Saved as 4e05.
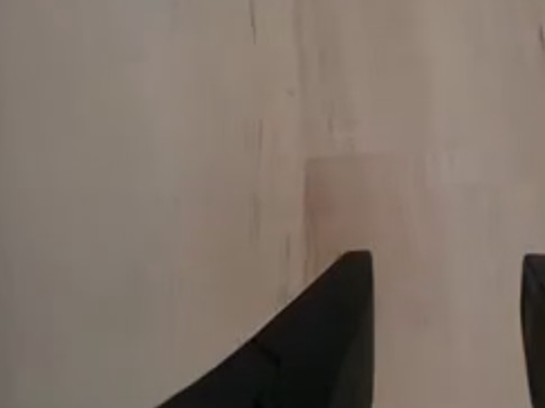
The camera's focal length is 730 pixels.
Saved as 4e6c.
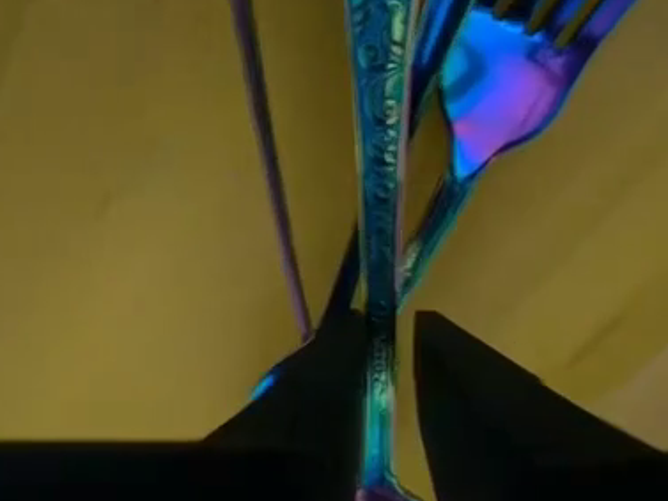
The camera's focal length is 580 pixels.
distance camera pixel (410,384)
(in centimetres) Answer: 13.6 cm
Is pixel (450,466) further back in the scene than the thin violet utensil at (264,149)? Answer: no
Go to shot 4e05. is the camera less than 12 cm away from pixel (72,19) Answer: no
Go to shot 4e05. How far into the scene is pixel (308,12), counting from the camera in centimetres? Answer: 24.0 cm
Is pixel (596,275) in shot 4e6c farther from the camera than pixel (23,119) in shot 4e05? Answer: no
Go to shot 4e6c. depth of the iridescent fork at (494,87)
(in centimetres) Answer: 9.6 cm
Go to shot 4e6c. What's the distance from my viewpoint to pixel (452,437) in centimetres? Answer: 8.2 cm
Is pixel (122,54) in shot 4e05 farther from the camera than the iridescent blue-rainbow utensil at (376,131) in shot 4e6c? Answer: yes
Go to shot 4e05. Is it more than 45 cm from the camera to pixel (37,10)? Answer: no
